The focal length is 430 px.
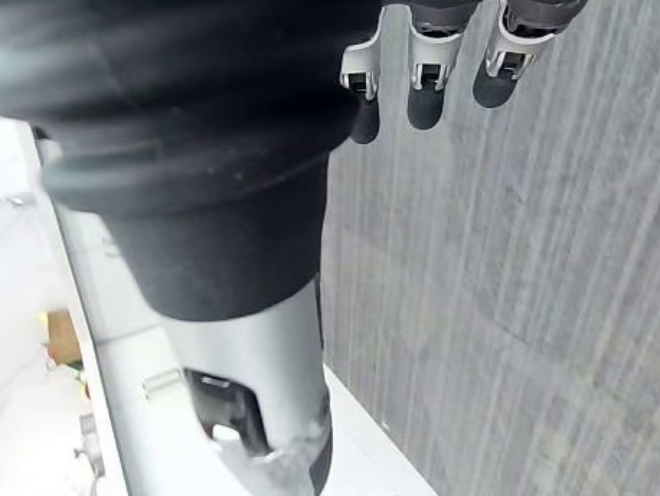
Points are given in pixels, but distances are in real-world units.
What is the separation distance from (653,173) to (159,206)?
2.106 feet

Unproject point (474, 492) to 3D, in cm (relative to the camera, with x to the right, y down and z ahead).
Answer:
(31.6, 53.3, 97.7)

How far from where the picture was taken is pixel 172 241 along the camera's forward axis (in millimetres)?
52

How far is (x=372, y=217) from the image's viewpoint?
1065mm

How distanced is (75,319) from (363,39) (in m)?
1.699

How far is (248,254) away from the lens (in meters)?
0.055

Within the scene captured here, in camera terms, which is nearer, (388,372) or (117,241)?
(117,241)

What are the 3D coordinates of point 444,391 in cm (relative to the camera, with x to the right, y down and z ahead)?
(25.5, 31.8, 98.7)

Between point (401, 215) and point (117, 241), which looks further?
point (401, 215)

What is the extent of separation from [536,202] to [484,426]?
484 mm

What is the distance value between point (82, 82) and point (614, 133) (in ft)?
2.161

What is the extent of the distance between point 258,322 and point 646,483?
0.811m

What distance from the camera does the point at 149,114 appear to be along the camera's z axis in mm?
44

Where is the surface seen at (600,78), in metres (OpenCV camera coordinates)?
(0.346, -0.217, 0.556)

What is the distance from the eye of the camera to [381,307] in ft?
3.692

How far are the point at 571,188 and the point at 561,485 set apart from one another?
0.521 metres

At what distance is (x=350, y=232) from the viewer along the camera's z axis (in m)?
1.174

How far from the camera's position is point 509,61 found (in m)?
0.161

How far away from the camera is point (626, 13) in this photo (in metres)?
0.515

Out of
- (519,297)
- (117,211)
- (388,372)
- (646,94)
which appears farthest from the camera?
(388,372)

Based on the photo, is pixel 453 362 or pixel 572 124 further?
pixel 453 362

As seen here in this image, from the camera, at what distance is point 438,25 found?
0.428 feet

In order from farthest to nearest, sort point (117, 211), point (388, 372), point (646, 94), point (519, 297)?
point (388, 372) > point (519, 297) > point (646, 94) > point (117, 211)
